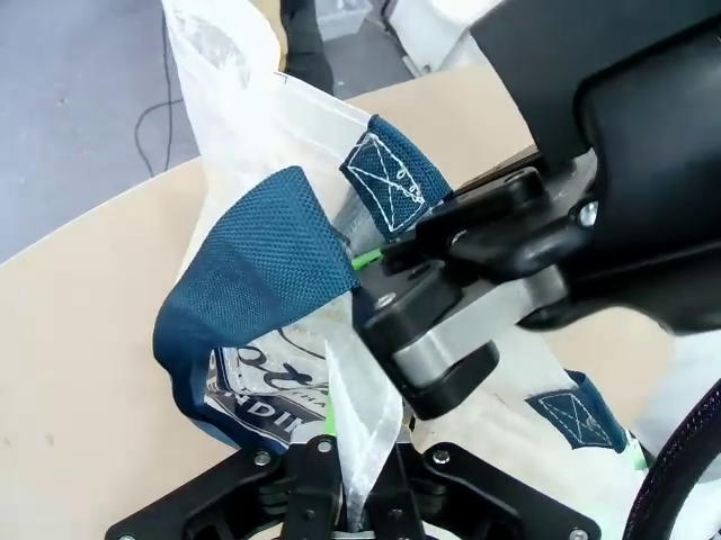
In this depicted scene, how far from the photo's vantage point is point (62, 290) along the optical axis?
34.1 cm

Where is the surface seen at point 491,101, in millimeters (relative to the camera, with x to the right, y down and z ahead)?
(181, -280, 538)

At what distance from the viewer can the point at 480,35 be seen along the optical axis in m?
0.067

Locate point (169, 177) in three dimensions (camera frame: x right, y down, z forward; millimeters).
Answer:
(-216, -124, 392)

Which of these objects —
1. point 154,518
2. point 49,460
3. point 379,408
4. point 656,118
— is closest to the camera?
point 656,118

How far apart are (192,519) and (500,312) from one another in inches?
3.09

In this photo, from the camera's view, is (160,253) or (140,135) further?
(140,135)

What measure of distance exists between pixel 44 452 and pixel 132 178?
3.848 feet

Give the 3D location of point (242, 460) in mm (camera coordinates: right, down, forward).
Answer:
(-33, 44, 96)

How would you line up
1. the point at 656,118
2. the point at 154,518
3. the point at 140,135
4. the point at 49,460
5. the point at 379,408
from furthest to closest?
the point at 140,135, the point at 49,460, the point at 379,408, the point at 154,518, the point at 656,118

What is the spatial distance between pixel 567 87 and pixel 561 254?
3.1cm

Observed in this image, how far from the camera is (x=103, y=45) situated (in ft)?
4.226

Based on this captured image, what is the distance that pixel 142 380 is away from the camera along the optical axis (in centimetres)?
34.8

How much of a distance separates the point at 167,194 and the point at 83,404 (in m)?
0.236

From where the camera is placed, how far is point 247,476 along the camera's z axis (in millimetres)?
90

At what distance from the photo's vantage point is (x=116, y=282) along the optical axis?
360mm

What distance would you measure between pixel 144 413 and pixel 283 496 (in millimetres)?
321

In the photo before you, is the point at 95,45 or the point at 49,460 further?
the point at 95,45

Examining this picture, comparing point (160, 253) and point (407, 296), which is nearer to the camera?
point (407, 296)

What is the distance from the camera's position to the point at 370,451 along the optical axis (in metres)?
0.101

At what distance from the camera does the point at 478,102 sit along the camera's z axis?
0.529 m

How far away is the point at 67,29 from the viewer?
1.249 meters

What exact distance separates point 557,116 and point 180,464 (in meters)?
0.401
